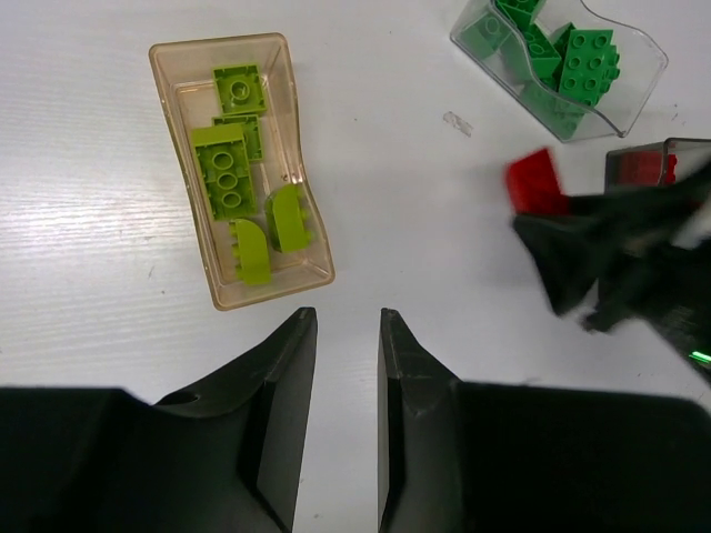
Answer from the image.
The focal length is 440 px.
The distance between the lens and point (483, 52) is 36 cm.
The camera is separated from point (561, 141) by 41 cm.
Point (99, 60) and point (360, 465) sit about 38 cm from each other.
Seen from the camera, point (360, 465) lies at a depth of 39 cm.
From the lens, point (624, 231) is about 20 cm away.
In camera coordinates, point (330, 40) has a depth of 34 cm.
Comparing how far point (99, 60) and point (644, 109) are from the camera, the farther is point (644, 109).
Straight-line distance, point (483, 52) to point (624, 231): 23 cm.
